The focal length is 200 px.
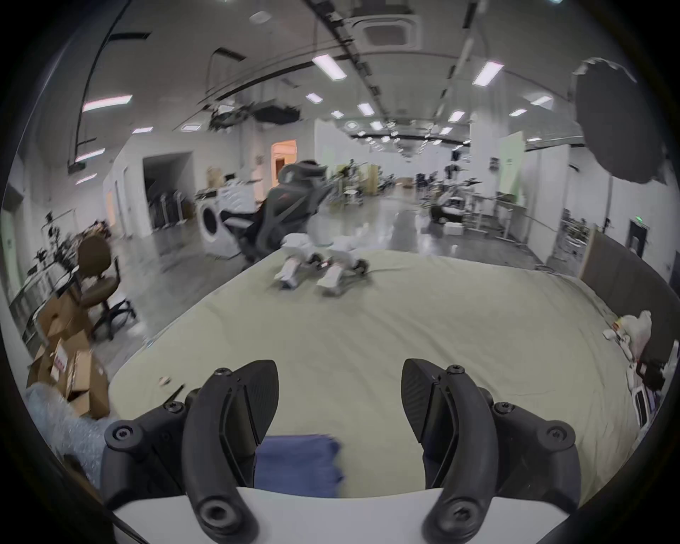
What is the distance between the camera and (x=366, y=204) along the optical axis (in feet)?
18.07

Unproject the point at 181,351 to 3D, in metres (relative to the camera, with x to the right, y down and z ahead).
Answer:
(-0.442, 0.221, 0.415)

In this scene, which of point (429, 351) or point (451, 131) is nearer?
point (429, 351)

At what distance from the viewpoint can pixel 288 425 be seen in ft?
0.95

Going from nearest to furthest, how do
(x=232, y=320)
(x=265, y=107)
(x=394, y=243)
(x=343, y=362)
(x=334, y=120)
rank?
(x=343, y=362) → (x=232, y=320) → (x=394, y=243) → (x=265, y=107) → (x=334, y=120)

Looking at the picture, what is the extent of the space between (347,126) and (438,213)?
489.7cm

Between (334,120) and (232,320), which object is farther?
(334,120)

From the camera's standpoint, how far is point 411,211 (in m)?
4.65

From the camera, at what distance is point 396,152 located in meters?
6.06

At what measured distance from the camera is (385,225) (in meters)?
3.56

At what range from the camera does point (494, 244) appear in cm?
268.0

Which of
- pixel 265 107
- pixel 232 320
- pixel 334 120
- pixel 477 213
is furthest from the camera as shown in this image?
pixel 334 120

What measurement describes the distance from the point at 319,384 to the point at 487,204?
5.63m

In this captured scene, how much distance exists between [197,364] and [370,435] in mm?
430

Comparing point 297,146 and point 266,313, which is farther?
point 297,146

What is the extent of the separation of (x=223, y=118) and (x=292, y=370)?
25.814 feet

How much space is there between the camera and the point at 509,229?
3.14m

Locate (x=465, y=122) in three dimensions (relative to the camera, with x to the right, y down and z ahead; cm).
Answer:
(415.3, -499.6, 454.9)

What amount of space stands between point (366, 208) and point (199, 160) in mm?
5664

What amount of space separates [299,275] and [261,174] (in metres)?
7.22

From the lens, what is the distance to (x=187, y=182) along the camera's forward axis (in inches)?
195.96

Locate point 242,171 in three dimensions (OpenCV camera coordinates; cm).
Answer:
(-356.2, -366.8, 615.4)

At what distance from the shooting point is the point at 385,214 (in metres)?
4.44
